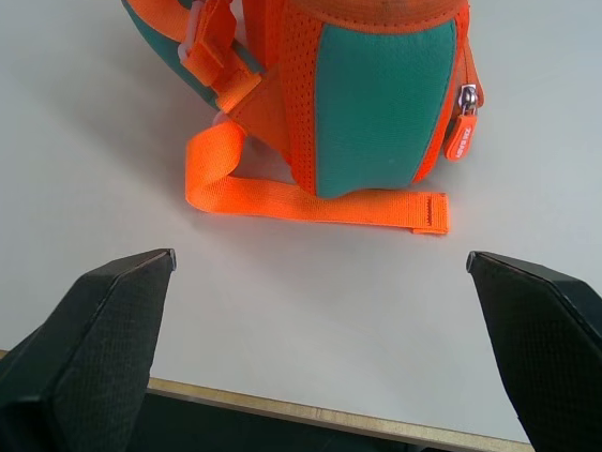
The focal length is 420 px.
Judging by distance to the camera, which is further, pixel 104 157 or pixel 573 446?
pixel 104 157

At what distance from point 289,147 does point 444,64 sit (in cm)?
7.0

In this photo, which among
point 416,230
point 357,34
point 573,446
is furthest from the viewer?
point 416,230

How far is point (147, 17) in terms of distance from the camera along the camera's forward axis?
0.188 meters

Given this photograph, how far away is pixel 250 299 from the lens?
200 millimetres

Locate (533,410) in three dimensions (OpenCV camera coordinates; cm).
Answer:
(4.2, 3.4, 7.6)

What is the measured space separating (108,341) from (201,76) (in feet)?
0.519

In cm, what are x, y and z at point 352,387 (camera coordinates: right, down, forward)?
(2.2, 6.7, 17.5)

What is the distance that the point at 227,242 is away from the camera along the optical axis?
0.695 feet

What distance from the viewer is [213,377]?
180 millimetres

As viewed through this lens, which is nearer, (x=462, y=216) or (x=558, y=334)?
(x=558, y=334)

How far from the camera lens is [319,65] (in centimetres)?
14.8

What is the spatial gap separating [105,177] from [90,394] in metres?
0.183

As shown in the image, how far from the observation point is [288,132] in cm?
18.0

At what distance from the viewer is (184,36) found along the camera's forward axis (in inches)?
7.60

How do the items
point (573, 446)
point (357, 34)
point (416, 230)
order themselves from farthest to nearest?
point (416, 230) > point (357, 34) > point (573, 446)

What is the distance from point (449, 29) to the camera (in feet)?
0.459

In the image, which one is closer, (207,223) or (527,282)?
(527,282)

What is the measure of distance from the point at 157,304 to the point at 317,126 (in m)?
0.101

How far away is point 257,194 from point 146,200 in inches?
2.33

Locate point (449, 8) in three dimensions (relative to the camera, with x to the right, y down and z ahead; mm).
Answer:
(47, -70, 135)

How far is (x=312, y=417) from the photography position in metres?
0.171

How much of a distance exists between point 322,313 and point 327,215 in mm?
47
